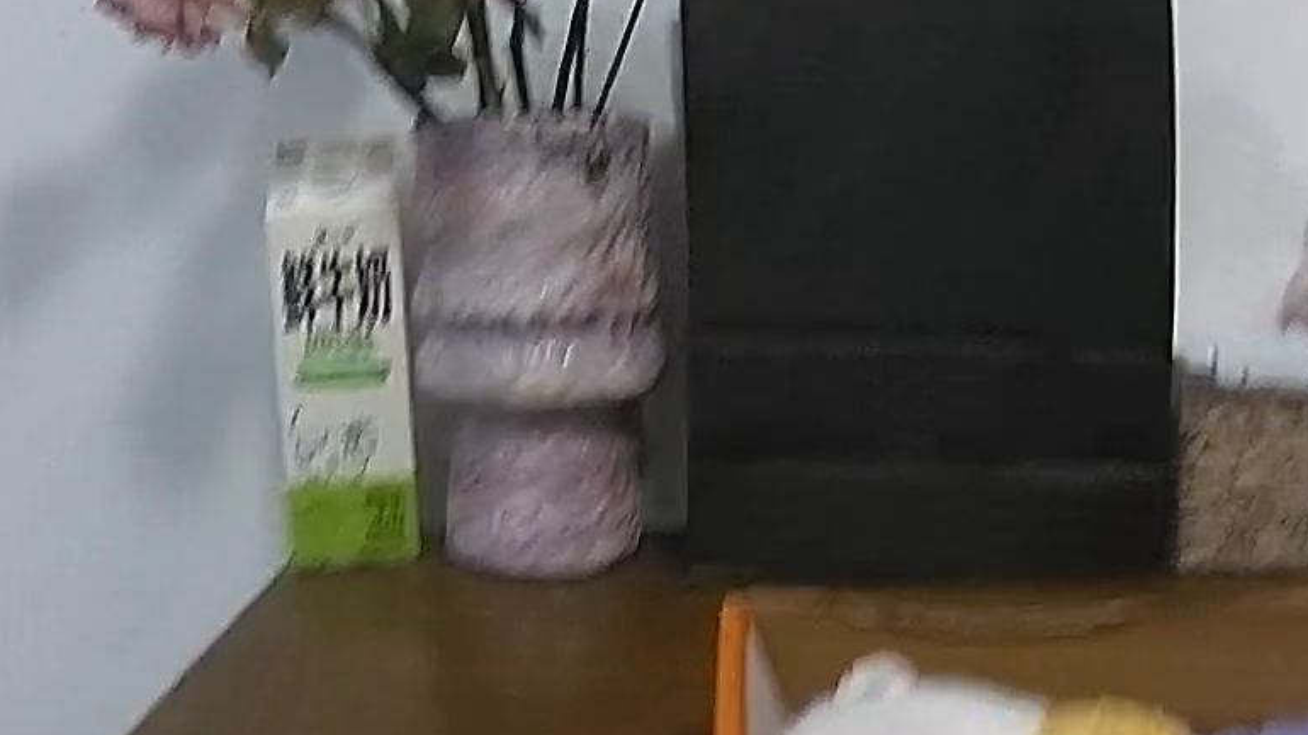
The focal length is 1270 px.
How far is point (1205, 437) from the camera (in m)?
0.607
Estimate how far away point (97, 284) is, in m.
0.786
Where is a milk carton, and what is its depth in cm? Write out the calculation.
Position in the image: (332, 207)
Edge pixels: (278, 356), (407, 349)
Span in the image = √((407 − 278)² + (356 − 349)²) = 129 px
Physical span ≈ 7.0 cm
Distance = focal length × physical span / span in the image = 1270 × 7.0 / 129 = 68.9 cm
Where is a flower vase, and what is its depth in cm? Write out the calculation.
Position in the image: (530, 214)
Edge pixels: (413, 347), (663, 347)
Span in the image = 663 − 413 = 250 px
Physical span ≈ 13.0 cm
Distance = focal length × physical span / span in the image = 1270 × 13.0 / 250 = 66.0 cm
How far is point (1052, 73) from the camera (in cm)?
57.0
